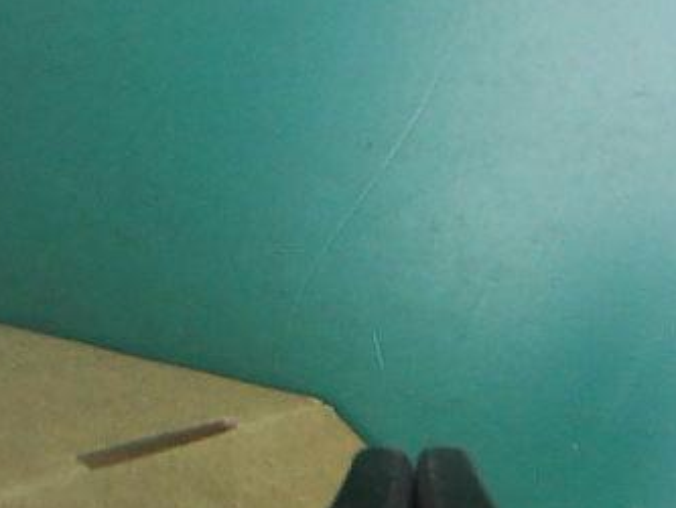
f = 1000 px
### The surface at [37, 255]: less than 0.65 meters from camera? Answer in JSON.
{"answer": true}

### Quick one: depth of the surface at [431, 198], in meters? Answer in JSON.
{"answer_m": 0.266}

### Along the viewing direction, how far away is the surface at [597, 368], in meters? Answer in JSON.
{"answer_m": 0.253}

### Where along the depth axis is the surface at [244, 344], counting from the camera, in meters? Answer in JSON.
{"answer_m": 0.280}

### Estimate how far from the lens the surface at [271, 183] is. (in meters) Answer in JSON.
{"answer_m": 0.278}

### What distance is the surface at [597, 147] from the camera at, in meters? Answer in JSON.
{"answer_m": 0.254}

### Estimate the distance that separates the surface at [480, 340] and the surface at [244, 344]. (in meters) Answer in JSON.
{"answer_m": 0.066}

### How far is the surface at [480, 340] from where the picture was taken, in meters? Answer in JSON.
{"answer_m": 0.262}

